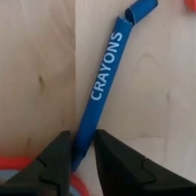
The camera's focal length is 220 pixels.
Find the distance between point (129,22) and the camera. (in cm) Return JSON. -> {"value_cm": 8.5}
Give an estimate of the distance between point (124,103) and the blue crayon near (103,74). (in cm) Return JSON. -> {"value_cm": 1.6}
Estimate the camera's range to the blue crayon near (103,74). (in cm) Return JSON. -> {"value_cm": 8.8}
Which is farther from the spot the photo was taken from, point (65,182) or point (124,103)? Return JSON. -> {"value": "point (124,103)"}
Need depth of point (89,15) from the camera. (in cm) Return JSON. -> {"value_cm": 8.4}
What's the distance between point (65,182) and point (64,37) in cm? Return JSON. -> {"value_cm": 5.3}
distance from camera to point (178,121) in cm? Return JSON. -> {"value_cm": 10.4}
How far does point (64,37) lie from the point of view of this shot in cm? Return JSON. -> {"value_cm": 8.3}
